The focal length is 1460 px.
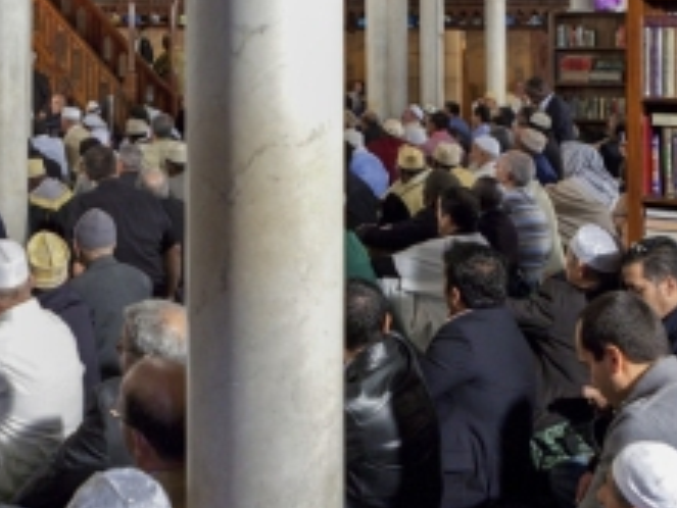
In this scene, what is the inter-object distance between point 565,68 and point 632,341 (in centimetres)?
1165

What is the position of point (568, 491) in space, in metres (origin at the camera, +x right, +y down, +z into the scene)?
(0.68, 0.71, 4.56)

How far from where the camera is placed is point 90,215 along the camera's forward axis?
5.32 metres

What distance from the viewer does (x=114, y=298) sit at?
17.4 ft

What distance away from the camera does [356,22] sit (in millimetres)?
22166

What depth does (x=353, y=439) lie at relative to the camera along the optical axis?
418 cm

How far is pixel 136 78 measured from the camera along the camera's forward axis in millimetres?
15398

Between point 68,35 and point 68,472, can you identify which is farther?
point 68,35

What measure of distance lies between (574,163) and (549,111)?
3215 millimetres

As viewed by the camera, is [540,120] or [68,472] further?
[540,120]

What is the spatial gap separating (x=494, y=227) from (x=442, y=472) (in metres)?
2.17

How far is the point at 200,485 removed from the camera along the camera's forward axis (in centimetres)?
280

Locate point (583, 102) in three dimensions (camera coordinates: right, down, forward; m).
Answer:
(2.44, -1.54, 15.13)

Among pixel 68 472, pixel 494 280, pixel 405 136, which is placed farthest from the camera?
pixel 405 136

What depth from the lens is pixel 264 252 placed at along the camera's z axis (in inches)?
108

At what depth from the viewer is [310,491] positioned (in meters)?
2.80

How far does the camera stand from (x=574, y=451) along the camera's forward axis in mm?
4785

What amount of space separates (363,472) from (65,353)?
1028mm

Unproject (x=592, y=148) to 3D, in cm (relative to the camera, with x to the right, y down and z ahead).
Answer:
(174, -74, 1040)

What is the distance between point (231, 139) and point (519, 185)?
4440 mm

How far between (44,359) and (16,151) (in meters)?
3.64

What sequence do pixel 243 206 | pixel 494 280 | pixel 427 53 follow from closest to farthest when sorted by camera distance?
pixel 243 206 → pixel 494 280 → pixel 427 53

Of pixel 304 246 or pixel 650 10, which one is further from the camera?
pixel 650 10
